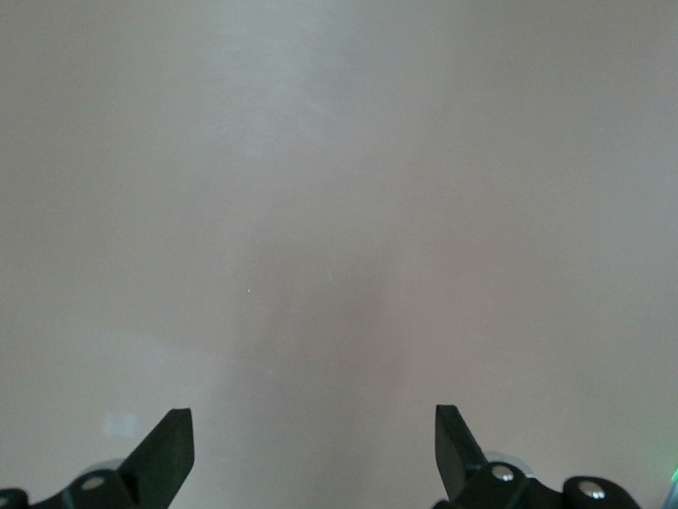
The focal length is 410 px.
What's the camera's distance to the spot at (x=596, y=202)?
44.3 centimetres.
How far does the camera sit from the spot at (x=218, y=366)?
It's 40.1 centimetres away.
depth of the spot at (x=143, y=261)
Approximately 37.7 centimetres.
